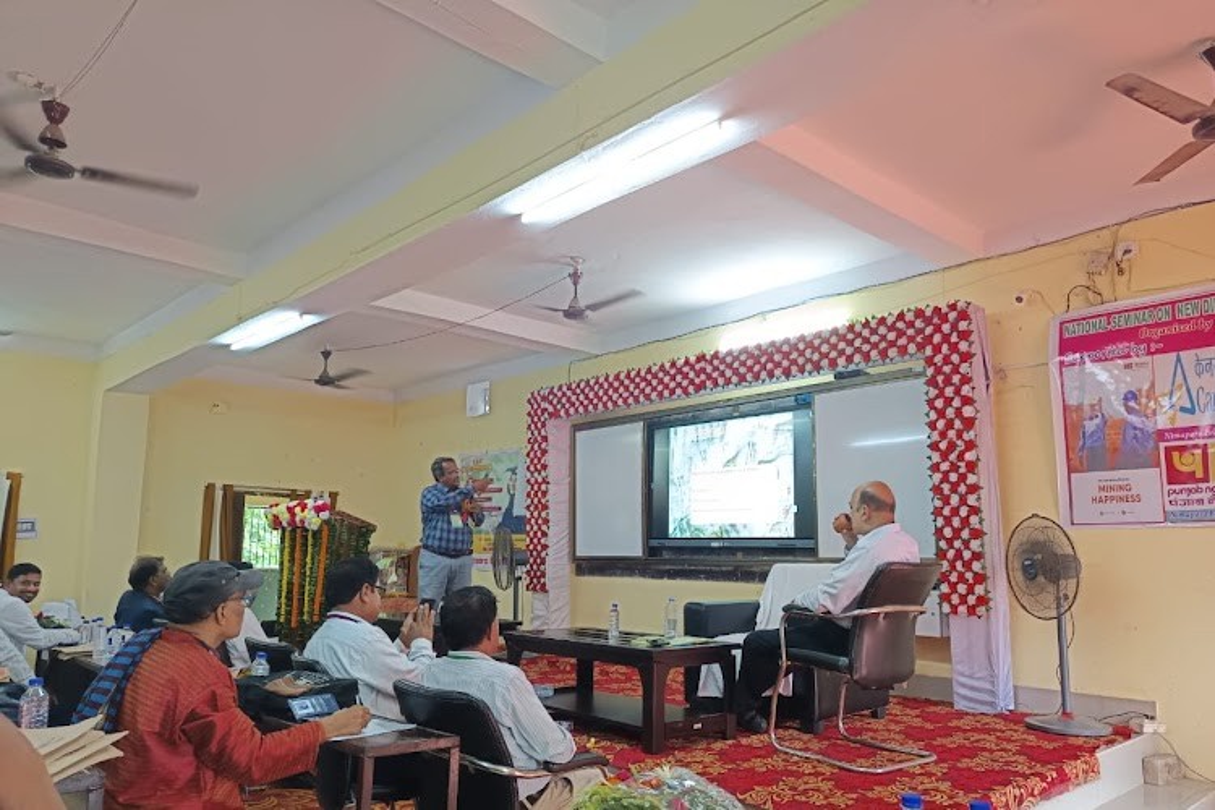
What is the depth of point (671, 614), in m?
5.492
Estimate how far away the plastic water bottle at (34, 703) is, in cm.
264.8
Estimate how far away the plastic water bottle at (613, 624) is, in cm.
504.7
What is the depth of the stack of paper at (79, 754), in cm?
170.9
